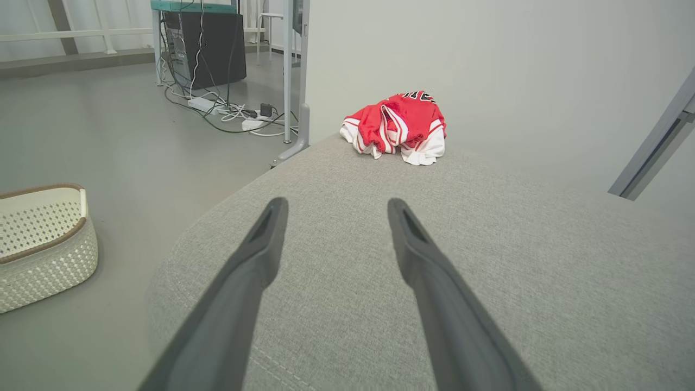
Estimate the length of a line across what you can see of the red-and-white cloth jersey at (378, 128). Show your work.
Actual size: about 18.8 cm
Edge pixels: (341, 128), (445, 128)
Size in the image = 445 - 341 = 104 px
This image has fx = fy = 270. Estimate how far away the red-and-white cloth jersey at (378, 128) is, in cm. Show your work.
Depth = focal length * actual size / size in the image = 270 * 18.8 / 104 = 48.8 cm
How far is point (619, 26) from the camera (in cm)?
52.6
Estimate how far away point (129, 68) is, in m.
2.12
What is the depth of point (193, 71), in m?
1.64
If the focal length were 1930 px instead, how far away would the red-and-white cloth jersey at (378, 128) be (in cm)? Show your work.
Depth = focal length * actual size / size in the image = 1930 * 18.8 / 104 = 348.9 cm
